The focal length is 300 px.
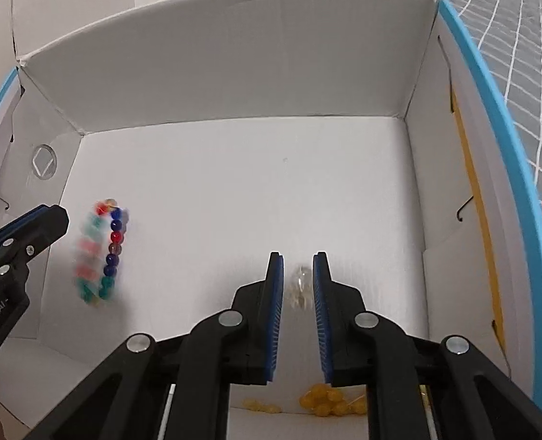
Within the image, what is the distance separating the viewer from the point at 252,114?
231 mm

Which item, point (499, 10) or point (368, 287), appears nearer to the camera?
point (368, 287)

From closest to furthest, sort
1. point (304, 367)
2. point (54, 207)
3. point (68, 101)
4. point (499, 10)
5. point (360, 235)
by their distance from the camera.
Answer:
point (54, 207), point (304, 367), point (360, 235), point (68, 101), point (499, 10)

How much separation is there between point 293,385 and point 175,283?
0.103m

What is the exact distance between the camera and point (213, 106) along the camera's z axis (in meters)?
0.224

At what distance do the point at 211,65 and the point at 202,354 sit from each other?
18.2 centimetres

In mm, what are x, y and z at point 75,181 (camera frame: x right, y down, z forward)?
(-196, -33, 246)

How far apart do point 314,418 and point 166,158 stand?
0.223m

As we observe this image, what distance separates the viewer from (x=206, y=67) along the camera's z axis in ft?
0.604

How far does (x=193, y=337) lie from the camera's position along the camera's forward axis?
0.072 m

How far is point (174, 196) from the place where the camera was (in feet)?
0.725

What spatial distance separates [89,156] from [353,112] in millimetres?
254

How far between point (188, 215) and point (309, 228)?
89 mm

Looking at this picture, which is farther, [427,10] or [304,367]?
[304,367]

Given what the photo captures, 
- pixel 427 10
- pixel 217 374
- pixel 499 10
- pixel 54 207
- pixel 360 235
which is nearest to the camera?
pixel 217 374

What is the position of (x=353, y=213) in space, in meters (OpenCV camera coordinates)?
(0.056, -0.004, 0.195)

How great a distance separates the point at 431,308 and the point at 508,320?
0.086 metres

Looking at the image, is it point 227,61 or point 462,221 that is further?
point 227,61

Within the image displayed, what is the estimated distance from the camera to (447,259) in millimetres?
138

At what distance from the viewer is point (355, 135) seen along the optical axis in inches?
8.44

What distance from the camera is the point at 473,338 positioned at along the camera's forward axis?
102 millimetres

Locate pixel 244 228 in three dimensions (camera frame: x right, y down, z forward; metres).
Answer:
(-0.018, 0.006, 0.204)

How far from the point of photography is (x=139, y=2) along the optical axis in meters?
0.308
